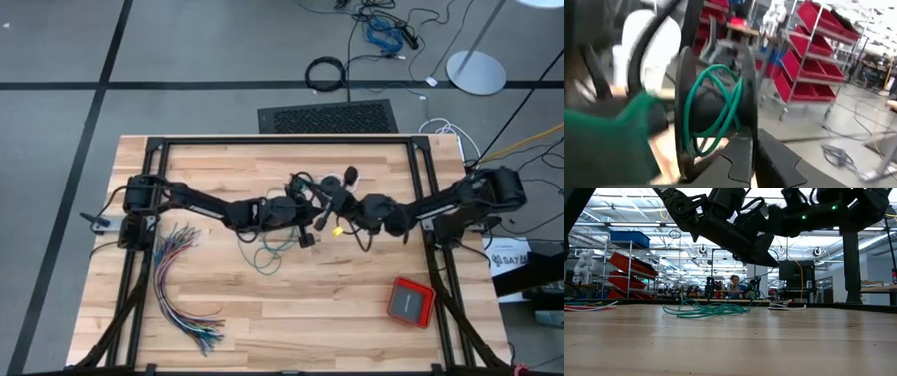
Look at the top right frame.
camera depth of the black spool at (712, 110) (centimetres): 11
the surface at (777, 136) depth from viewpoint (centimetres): 254
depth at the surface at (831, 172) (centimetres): 211
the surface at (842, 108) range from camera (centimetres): 443
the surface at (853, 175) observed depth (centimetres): 215
